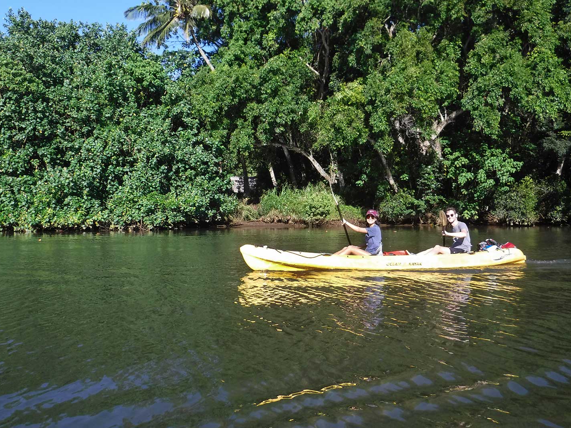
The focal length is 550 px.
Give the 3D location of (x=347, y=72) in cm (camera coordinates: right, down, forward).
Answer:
(291, -668, 2580)

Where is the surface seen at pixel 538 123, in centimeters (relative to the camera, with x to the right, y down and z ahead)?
(1113, -397, 2390)

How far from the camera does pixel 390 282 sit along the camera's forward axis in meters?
10.2

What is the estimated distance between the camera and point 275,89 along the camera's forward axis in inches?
903

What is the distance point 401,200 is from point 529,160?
6505mm

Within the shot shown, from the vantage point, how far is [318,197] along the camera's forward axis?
77.9 feet

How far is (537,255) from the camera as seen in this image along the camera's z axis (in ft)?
44.6

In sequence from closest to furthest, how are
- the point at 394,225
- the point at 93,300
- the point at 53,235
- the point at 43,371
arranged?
the point at 43,371 → the point at 93,300 → the point at 53,235 → the point at 394,225

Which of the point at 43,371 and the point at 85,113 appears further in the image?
the point at 85,113

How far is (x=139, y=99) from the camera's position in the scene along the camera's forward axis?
2374 cm

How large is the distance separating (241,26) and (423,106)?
368 inches

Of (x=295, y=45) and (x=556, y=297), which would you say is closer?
(x=556, y=297)

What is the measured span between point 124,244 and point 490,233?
41.9 feet

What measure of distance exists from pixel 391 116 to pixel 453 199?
5.24 meters

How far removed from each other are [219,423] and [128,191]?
1831 centimetres

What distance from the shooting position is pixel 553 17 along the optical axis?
22.6 metres

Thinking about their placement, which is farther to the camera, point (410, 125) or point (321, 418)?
point (410, 125)

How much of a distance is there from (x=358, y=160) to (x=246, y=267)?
15244 millimetres

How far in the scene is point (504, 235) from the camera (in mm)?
19042

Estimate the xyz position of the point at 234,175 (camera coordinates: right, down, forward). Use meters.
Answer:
(-2.38, -1.83, 25.73)

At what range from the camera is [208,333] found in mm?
6795

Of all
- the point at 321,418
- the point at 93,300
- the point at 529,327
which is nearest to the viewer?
the point at 321,418

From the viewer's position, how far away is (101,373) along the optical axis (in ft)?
18.0
